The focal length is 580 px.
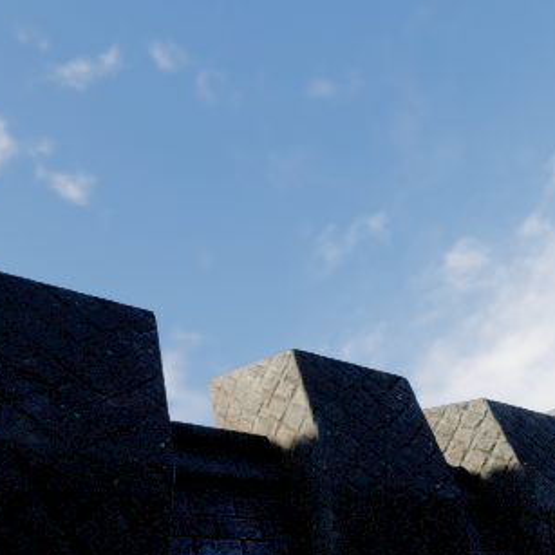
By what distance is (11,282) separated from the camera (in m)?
3.38

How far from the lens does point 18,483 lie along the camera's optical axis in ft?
8.66

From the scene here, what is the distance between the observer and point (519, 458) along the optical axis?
5.55 metres

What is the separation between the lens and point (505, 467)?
560 cm

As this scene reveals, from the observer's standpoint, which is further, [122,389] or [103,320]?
[103,320]

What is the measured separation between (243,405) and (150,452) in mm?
1873

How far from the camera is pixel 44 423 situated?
2.85 meters

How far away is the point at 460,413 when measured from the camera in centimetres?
617

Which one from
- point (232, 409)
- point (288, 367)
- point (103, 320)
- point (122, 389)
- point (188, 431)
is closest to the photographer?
point (122, 389)

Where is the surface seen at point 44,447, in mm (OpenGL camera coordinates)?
(-1176, -876, -2777)

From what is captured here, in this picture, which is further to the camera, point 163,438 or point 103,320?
point 103,320

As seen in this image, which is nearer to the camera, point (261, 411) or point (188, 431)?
point (188, 431)

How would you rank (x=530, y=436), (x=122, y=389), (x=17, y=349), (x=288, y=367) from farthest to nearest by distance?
(x=530, y=436) > (x=288, y=367) > (x=122, y=389) > (x=17, y=349)

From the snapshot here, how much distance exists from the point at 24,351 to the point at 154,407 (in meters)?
0.81

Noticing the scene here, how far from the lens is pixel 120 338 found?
358 cm

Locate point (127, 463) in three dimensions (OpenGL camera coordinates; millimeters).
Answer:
(-815, -1028, -3008)

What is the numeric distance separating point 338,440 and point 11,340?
2.34m

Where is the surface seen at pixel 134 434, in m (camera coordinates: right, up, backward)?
(-0.81, -0.91, -3.14)

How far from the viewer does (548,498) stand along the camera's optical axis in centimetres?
532

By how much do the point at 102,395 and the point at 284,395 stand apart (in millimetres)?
1711

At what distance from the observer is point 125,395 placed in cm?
330

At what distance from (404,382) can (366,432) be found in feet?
3.28

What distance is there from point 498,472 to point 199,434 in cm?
316
